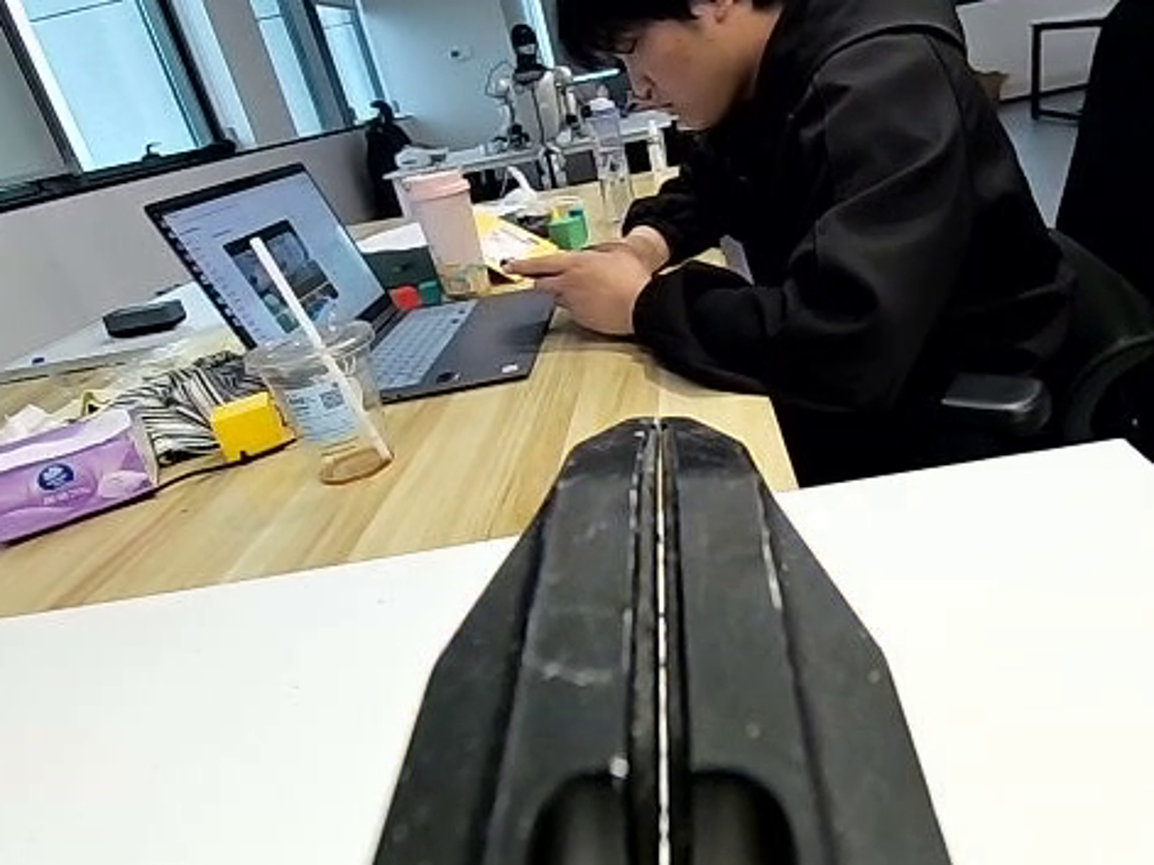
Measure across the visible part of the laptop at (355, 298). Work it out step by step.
Physical size ≈ 39.6 cm
Opposite edges: (170, 201), (506, 378)
Apparent size = √((506 - 170)² + (378 - 201)²) = 380 px
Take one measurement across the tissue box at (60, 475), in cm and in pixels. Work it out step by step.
Physical size ≈ 8.4 cm
Opposite edges: (47, 433), (75, 519)
Apparent size = √((75 - 47)² + (519 - 433)²) = 90 px
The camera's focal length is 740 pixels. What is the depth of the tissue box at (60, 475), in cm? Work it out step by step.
Depth = focal length × physical size / apparent size = 740 × 8.4 / 90 = 69.1 cm
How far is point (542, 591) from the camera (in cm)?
6.4
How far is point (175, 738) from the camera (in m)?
0.377
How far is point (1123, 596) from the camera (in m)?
0.354
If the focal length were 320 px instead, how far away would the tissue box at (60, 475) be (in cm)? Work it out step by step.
Depth = focal length × physical size / apparent size = 320 × 8.4 / 90 = 29.9 cm
